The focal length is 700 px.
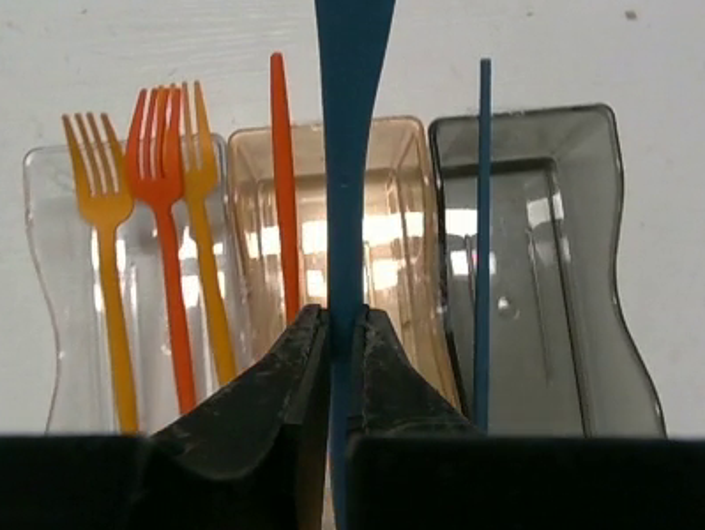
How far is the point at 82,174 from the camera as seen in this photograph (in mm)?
280

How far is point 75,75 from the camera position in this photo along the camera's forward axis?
1.140 ft

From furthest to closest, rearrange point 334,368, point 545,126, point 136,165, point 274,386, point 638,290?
point 638,290, point 545,126, point 136,165, point 334,368, point 274,386

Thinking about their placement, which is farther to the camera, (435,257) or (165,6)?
(165,6)

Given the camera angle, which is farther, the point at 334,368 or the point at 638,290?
the point at 638,290

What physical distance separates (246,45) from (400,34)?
3.12 inches

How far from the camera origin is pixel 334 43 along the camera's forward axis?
0.110 meters

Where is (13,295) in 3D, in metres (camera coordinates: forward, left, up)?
(0.334, 0.162, -0.015)

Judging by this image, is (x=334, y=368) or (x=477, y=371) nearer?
(x=334, y=368)

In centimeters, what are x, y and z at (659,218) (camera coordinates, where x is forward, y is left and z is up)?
(35.0, -15.7, 2.4)

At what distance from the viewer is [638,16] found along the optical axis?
363 mm

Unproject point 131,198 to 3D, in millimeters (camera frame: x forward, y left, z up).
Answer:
(285, 90, 27)

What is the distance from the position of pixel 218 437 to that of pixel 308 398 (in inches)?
0.73

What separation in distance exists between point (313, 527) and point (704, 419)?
11.72 inches

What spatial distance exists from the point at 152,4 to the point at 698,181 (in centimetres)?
29.6

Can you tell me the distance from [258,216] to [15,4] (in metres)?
0.183

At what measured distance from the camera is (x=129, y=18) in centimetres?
35.2

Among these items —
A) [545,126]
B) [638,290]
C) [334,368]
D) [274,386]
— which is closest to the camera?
[274,386]

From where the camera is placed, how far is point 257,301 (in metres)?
0.296

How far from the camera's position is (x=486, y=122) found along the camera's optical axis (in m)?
0.282

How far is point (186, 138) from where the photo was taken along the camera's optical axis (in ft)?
0.909

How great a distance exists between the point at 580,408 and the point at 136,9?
299 millimetres

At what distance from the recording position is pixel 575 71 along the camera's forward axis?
358 millimetres
